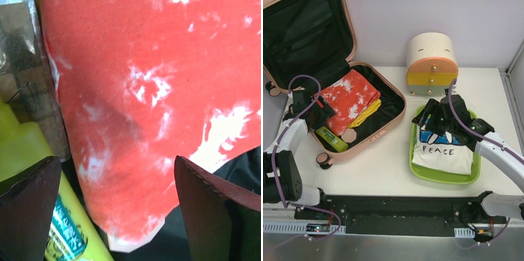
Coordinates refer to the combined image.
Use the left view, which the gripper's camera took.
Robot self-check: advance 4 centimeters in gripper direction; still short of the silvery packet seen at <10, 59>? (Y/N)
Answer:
Y
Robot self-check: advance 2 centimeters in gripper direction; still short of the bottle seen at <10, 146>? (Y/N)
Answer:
N
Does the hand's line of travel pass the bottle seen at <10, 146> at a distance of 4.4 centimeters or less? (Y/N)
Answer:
N
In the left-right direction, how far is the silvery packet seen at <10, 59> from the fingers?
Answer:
left by 2.8 inches
